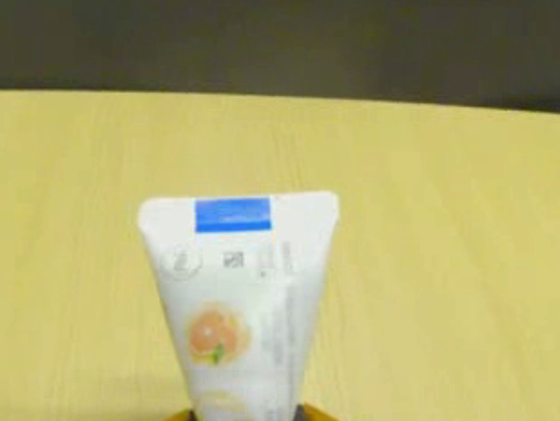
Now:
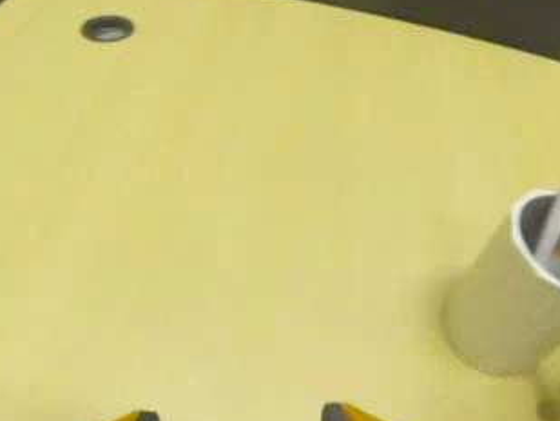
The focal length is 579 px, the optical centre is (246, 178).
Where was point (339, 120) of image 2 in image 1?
[8, 293]
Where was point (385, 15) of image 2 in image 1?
[121, 83]
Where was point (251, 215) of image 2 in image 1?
out of view
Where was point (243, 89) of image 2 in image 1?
out of view
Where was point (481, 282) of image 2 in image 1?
out of view
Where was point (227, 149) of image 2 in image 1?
out of view
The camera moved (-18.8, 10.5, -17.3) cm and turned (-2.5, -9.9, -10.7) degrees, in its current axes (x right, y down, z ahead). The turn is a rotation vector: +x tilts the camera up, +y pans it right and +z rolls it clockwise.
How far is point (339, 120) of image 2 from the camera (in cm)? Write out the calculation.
Match in image 1: (8, 293)
Lens distortion: too large to triangulate
Depth ≈ 53.5 cm
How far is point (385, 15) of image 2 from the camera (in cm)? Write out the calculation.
Match in image 1: (121, 83)
Lens distortion: too large to triangulate
Depth ≈ 73.4 cm
